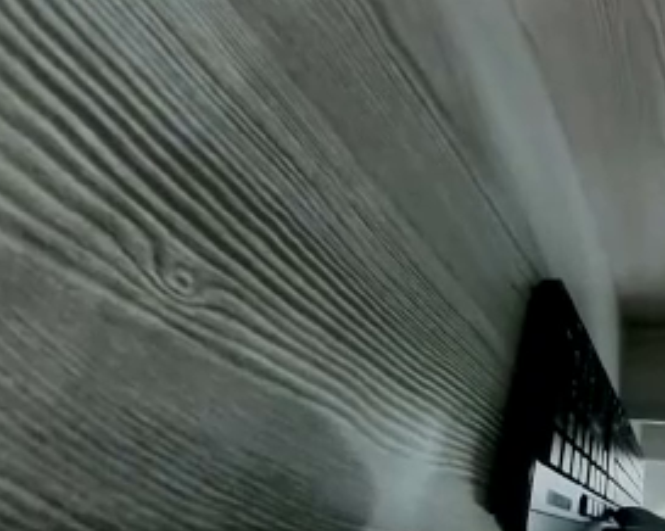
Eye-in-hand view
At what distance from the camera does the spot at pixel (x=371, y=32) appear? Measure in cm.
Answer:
12 centimeters.
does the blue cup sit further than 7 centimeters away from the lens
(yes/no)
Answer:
I can't spot any blue cup.
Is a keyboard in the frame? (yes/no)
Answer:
Yes.
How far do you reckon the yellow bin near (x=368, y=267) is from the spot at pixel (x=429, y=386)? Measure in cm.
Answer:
I can't find the yellow bin in this picture.
